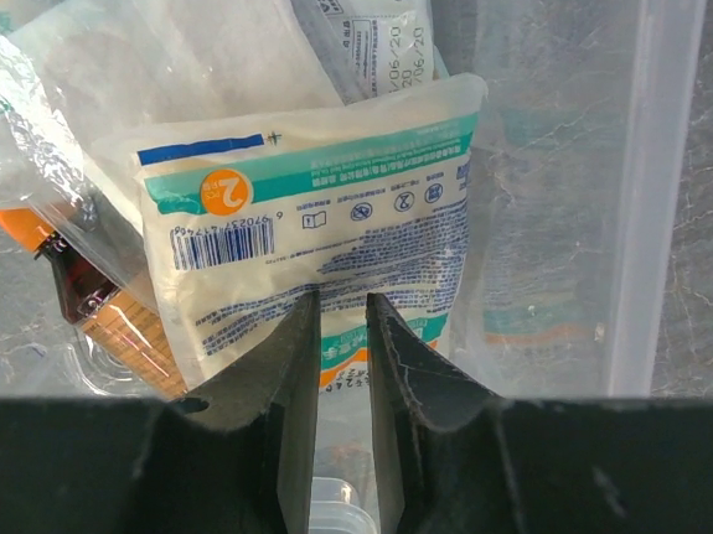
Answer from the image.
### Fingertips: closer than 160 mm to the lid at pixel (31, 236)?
yep

